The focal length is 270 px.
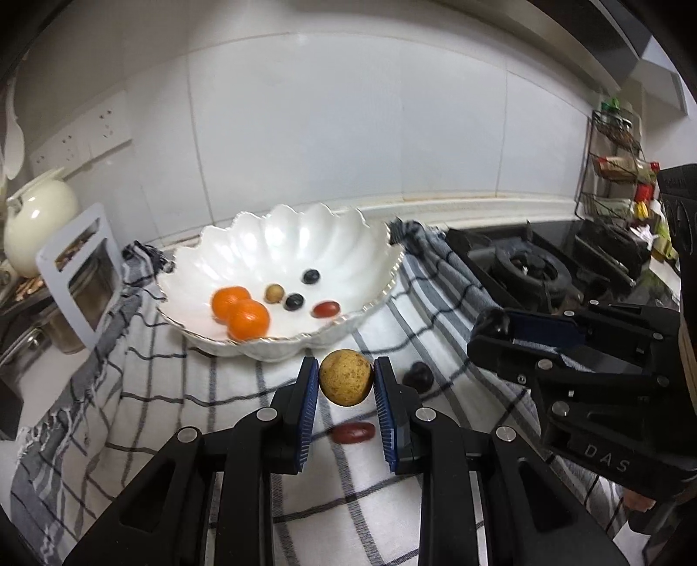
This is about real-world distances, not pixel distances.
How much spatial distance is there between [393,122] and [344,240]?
22.3cm

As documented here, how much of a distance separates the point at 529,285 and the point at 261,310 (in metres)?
0.29

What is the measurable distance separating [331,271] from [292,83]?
29.0 cm

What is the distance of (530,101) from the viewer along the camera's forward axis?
1.233ft

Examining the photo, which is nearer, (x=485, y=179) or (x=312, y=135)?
(x=312, y=135)

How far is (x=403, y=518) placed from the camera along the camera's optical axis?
5.30 inches

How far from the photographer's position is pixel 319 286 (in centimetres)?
33.0

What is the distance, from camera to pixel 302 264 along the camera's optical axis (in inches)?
14.71

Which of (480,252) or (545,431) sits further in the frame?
(480,252)

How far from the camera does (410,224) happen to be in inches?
15.13

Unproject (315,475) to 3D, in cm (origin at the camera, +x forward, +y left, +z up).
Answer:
(16.5, 2.2, -13.3)

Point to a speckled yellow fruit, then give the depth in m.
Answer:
(346, 378), 0.110 m

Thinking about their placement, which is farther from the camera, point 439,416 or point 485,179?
point 485,179

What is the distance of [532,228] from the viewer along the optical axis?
482 mm

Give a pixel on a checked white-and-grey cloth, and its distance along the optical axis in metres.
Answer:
(183,391), 0.218 metres

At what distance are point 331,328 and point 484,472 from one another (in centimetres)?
14.9

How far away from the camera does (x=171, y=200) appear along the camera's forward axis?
34.3 centimetres

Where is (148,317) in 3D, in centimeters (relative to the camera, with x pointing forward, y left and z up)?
(29.9, 27.3, -3.0)

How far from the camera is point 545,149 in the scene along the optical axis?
18.29 inches
